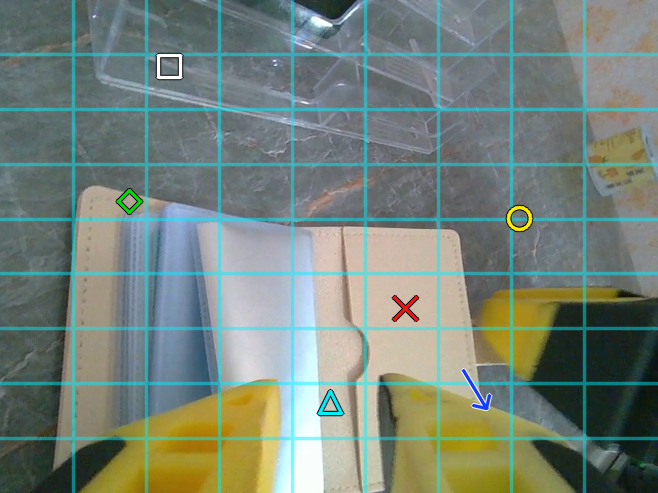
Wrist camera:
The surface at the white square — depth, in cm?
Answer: 15.3
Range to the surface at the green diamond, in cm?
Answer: 12.4
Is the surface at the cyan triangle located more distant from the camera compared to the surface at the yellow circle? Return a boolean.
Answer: false
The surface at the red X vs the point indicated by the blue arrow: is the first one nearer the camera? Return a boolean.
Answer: false
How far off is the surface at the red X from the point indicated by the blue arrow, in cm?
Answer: 10.0
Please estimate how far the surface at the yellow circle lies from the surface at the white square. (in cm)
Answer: 29.4
